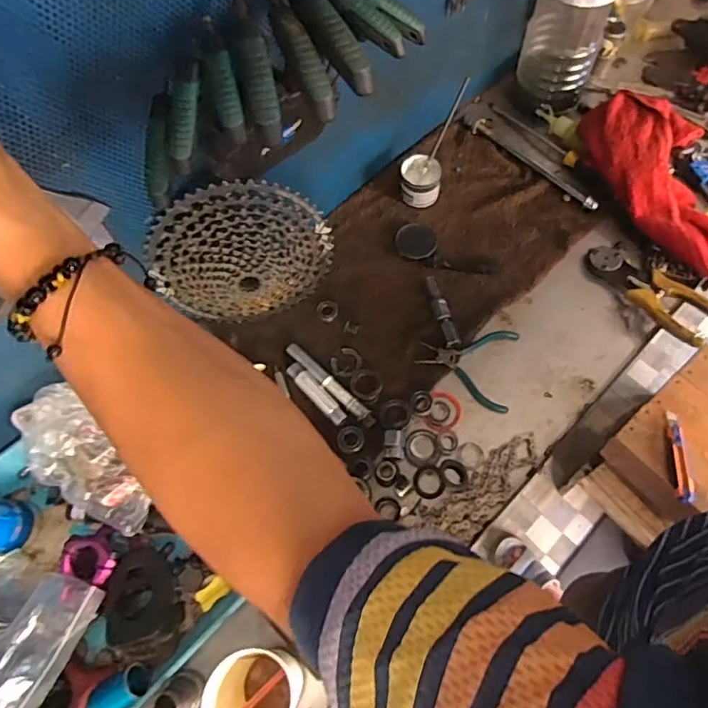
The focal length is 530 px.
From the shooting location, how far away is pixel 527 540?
53.77 inches

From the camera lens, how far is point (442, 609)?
0.204 m

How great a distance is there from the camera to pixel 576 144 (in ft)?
2.295

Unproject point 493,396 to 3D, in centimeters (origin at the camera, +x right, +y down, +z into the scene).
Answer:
(16.4, 4.7, 61.0)

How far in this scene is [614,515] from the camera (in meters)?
1.316

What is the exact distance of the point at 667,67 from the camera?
0.787m

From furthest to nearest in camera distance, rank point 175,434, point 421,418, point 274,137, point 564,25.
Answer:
point 564,25 → point 421,418 → point 274,137 → point 175,434

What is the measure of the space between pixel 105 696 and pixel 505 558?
102.4 centimetres

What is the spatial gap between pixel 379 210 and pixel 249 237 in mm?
232

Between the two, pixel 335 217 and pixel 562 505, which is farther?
pixel 562 505

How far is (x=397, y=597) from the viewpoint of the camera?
0.706 ft

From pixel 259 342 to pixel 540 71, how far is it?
1.782 ft

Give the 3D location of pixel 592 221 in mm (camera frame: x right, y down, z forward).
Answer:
(324, -181, 677)

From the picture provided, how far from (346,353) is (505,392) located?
19.4 cm

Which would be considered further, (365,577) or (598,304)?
(598,304)

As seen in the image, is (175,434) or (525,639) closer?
(525,639)

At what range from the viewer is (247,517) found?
0.256m

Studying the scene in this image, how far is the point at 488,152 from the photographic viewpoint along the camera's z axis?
2.415ft

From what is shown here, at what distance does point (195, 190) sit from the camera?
511 mm

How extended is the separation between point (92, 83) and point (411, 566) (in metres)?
0.407

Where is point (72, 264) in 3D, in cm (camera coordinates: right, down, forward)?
(-12.8, -4.2, 24.8)

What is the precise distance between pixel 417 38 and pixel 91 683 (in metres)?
0.658

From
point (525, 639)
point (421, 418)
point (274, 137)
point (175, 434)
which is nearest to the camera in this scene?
point (525, 639)
